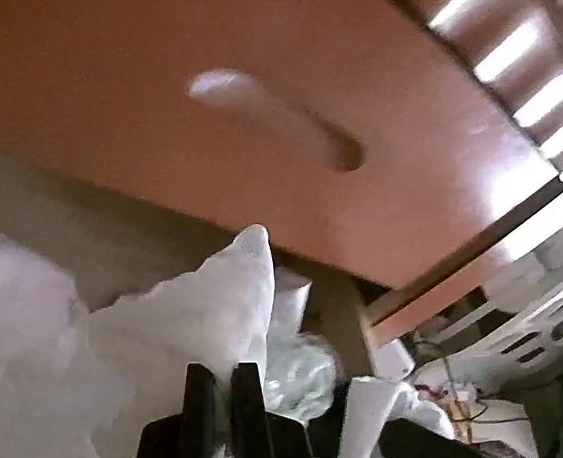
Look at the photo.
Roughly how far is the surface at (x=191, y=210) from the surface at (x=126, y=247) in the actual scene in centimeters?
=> 11.5 centimetres
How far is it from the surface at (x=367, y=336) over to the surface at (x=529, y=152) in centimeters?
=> 18.5 centimetres
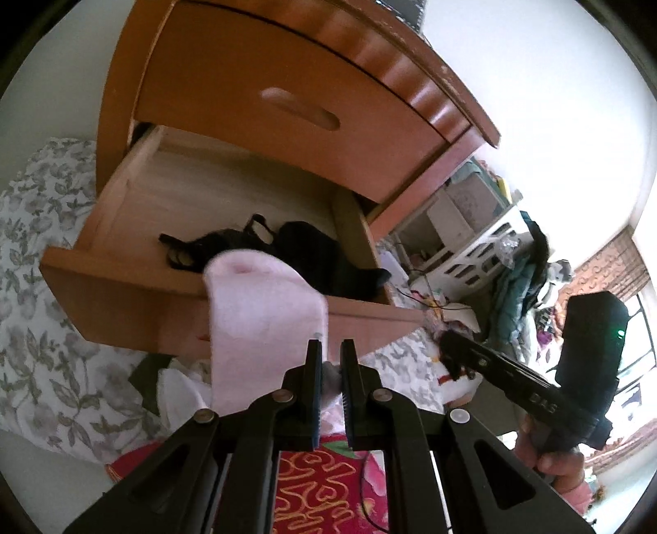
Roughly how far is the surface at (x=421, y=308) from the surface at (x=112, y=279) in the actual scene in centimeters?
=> 83.1 centimetres
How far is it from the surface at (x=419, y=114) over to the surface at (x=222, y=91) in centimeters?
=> 23.0 centimetres
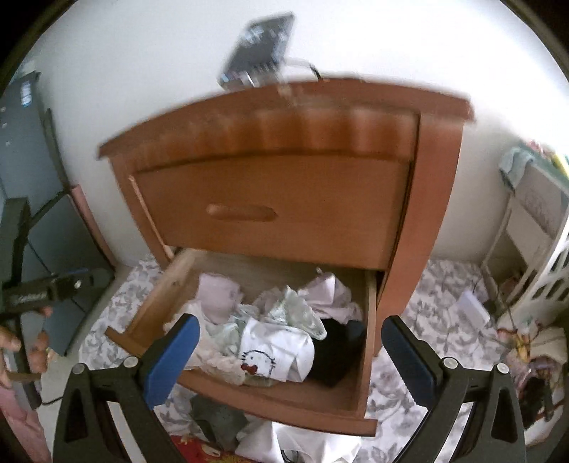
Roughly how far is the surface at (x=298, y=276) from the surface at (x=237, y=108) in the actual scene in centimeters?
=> 31.3 centimetres
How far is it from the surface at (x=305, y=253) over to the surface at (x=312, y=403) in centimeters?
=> 20.2 centimetres
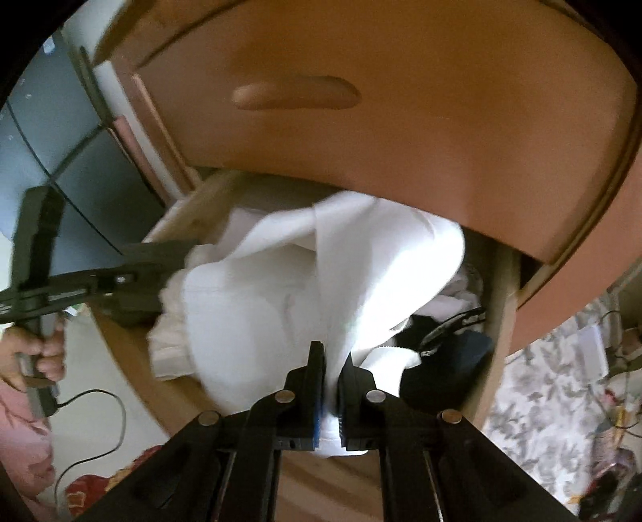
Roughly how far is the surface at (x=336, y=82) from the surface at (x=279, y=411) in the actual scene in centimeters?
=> 14.1 centimetres
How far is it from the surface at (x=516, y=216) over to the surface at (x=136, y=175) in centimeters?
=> 174.0 centimetres
